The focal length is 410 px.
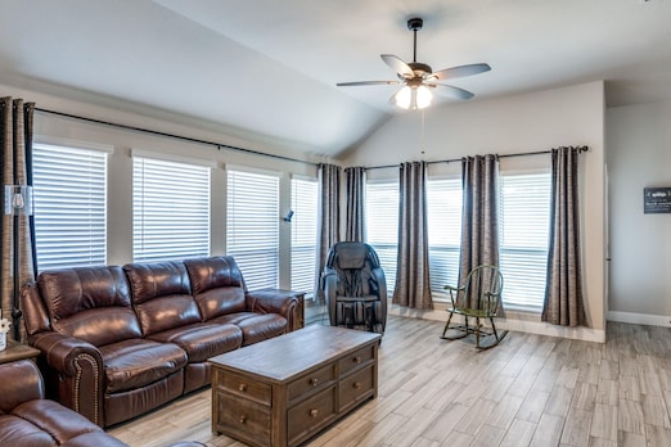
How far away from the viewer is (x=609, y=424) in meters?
2.68

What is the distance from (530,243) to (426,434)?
3.32 meters

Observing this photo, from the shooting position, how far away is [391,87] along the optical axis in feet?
16.5

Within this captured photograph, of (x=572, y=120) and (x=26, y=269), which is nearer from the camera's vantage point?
(x=26, y=269)

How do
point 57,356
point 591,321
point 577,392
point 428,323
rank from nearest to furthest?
point 57,356 < point 577,392 < point 591,321 < point 428,323

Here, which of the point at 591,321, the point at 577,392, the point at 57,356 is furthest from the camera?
the point at 591,321

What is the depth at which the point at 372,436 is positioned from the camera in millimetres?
2612

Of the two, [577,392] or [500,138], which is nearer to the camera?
[577,392]

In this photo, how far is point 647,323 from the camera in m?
5.33

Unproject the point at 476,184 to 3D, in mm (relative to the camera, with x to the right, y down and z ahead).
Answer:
(1871, -515, 5340)

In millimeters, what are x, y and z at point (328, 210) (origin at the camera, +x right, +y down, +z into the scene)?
(-99, -198, 6230)

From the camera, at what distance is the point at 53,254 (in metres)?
3.52

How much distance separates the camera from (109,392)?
2.72 meters

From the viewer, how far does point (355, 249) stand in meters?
5.38

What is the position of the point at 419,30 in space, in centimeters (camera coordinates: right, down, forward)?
(72, -163, 350)

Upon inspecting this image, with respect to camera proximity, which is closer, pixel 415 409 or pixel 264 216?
pixel 415 409

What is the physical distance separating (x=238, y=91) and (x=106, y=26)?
143cm

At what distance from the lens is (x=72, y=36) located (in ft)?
10.6

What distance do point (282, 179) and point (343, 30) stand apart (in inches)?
98.9

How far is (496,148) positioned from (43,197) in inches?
195

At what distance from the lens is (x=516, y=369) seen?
149 inches

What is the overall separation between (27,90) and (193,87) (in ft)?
4.33

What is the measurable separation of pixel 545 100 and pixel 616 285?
9.32 ft
